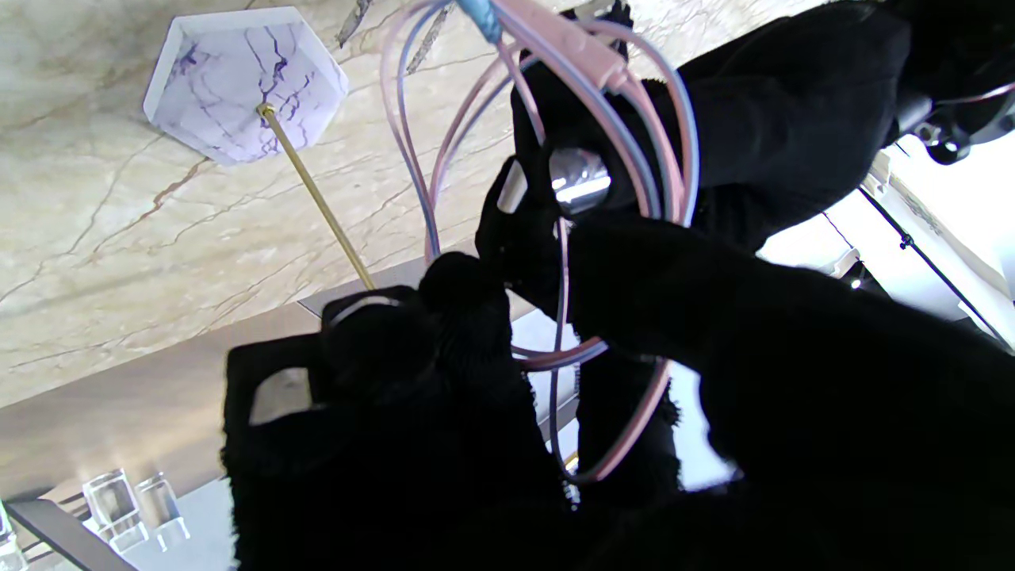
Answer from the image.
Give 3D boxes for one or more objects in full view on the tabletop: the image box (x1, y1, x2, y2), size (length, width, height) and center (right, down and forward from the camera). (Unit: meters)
1. hexagonal marble stand: [144, 7, 349, 165], [0.088, 0.081, 0.016], [-0.132, -0.103, 0.224] m

